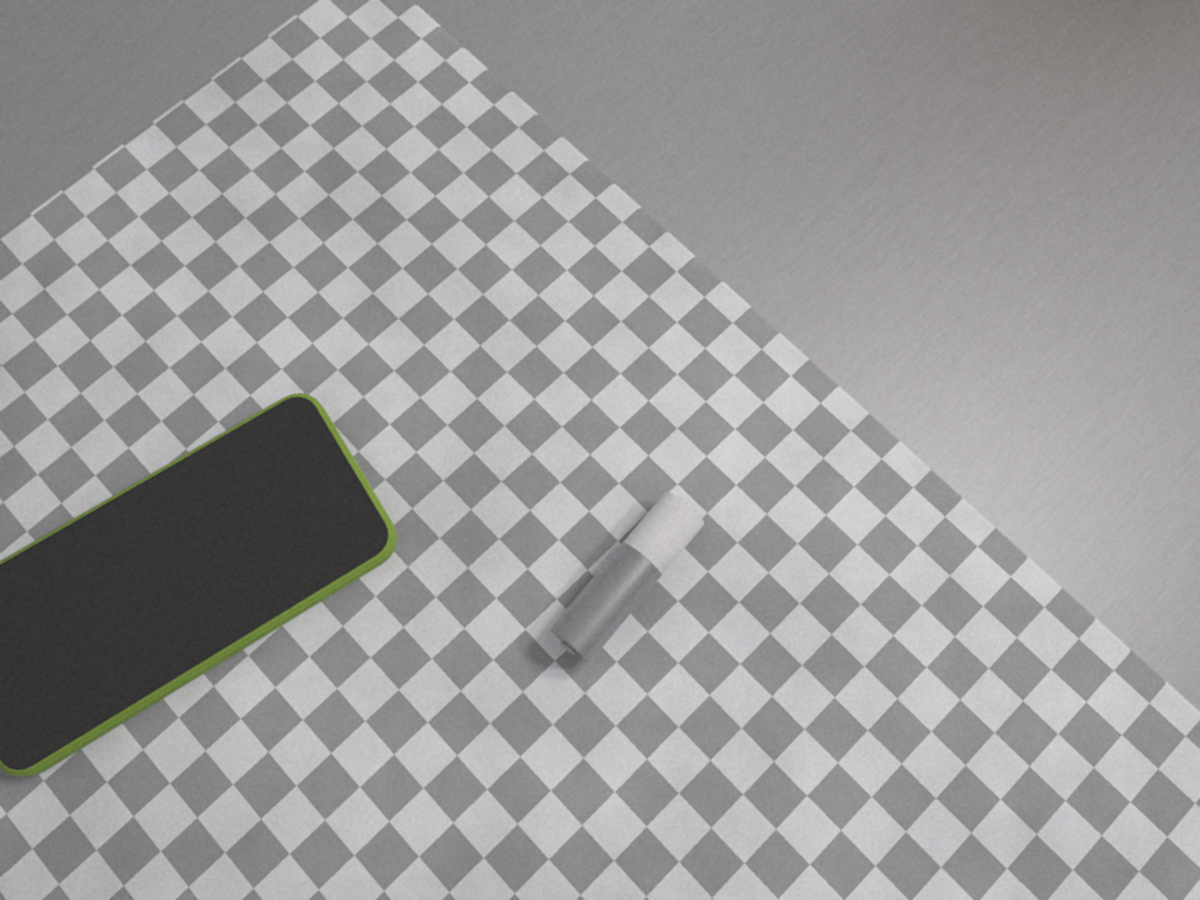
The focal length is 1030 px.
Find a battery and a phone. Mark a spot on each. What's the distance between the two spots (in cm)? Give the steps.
Battery: at (627, 577), depth: about 35.8 cm
Phone: at (178, 577), depth: about 36.9 cm
Gap in the image plane: about 16.1 cm
Depth gap = 36.9 - 35.8 = 1.1 cm
Distance = sqrt(gap in the image plane^2 + depth gap^2) = sqrt(16.1^2 + 1.1^2) = 16.1 cm
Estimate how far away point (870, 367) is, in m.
1.265
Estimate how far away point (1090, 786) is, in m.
0.353
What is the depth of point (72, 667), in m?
0.360
